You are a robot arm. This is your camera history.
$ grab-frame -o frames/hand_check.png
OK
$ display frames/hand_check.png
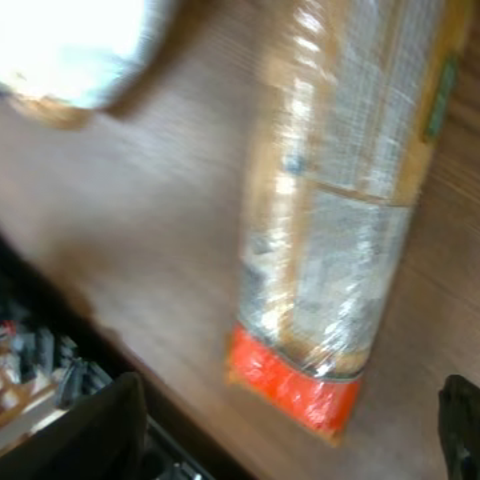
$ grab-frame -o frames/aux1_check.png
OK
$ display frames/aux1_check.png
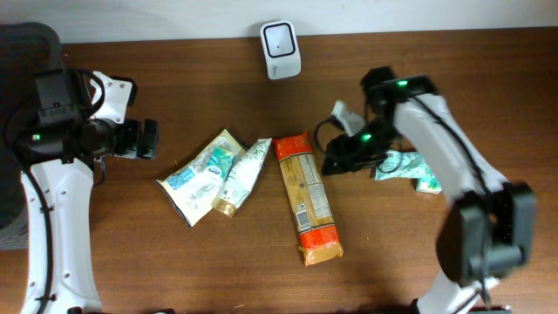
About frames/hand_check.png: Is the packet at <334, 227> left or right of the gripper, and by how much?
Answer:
18 millimetres to the right
